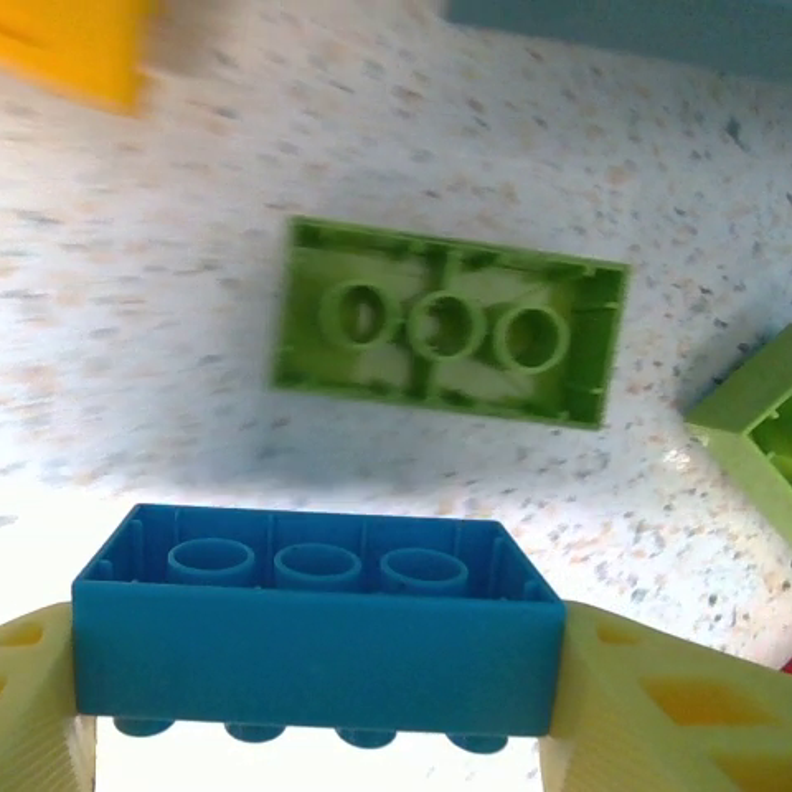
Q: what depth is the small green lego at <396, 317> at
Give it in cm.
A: 11.9 centimetres
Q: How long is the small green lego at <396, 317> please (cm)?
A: 6.2 centimetres
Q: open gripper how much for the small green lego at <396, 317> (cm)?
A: 3.1 centimetres
